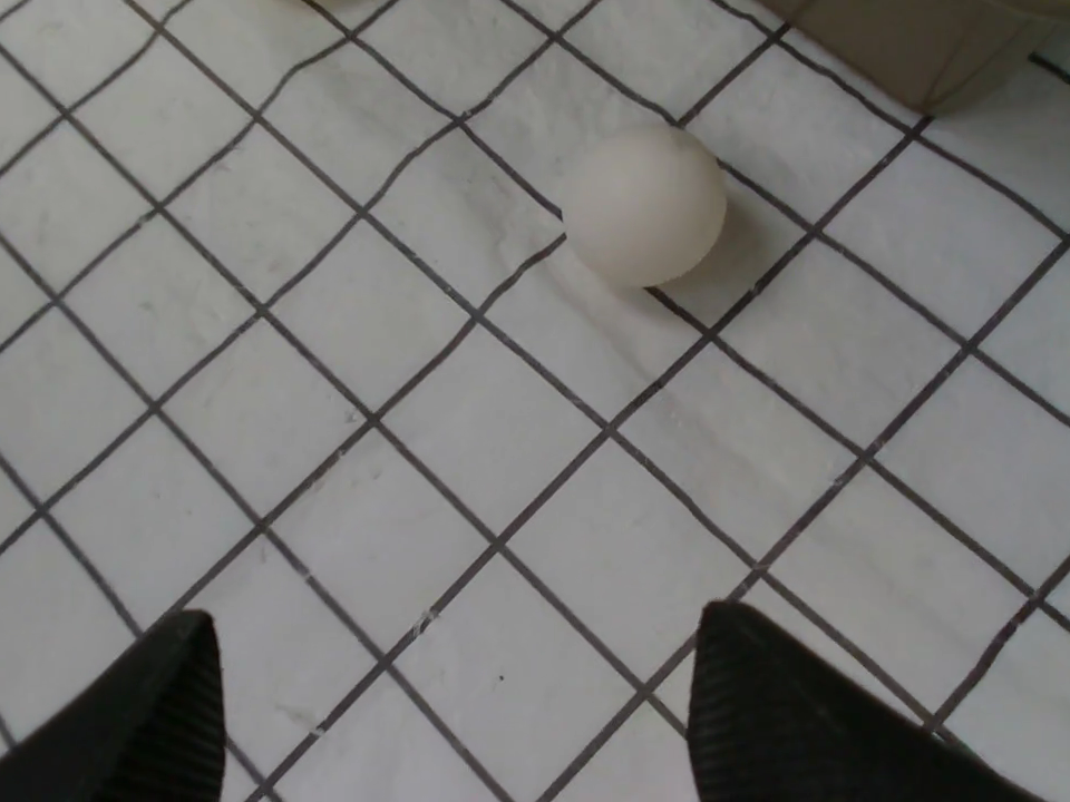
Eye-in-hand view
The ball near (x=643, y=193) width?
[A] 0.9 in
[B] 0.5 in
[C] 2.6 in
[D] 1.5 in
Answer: D
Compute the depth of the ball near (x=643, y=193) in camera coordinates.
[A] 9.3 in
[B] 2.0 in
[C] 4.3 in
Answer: A
